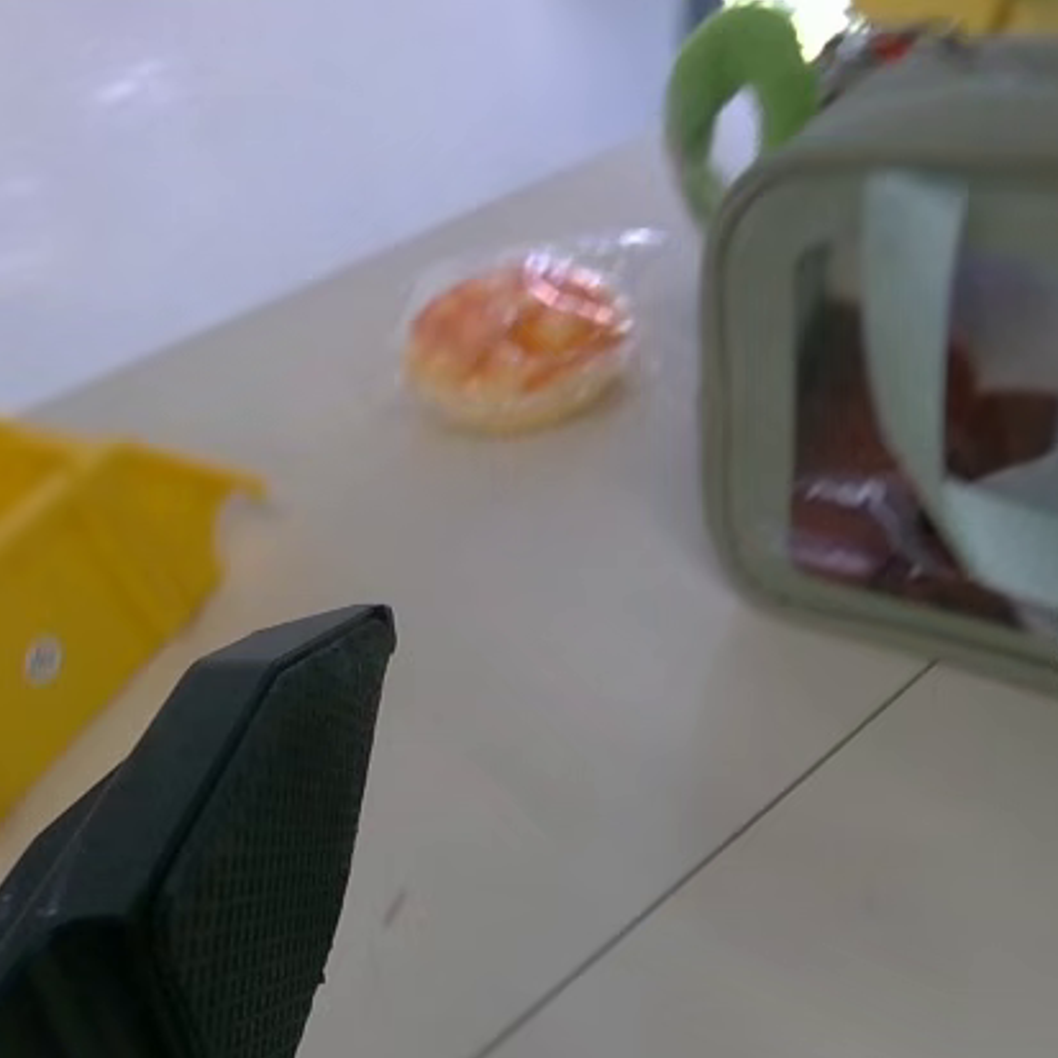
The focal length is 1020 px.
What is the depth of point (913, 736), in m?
0.313
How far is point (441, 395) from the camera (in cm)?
45.6
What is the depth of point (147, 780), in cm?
6.6
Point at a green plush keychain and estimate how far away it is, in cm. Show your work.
Pixel: (746, 47)
Edge pixels: (671, 155), (796, 33)
Size in the image = √((796 − 671)² + (155 − 33)²) = 175 px
Actual size ≈ 5.1 cm
Depth = focal length × actual size / size in the image = 1020 × 5.1 / 175 = 29.7 cm
